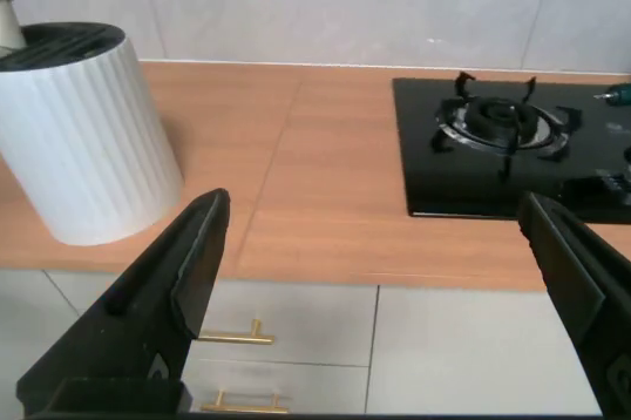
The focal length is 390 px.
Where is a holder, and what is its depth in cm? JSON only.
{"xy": [79, 129], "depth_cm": 36.5}
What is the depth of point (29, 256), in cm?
41.5
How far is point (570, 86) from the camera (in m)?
0.755
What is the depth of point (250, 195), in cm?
49.2
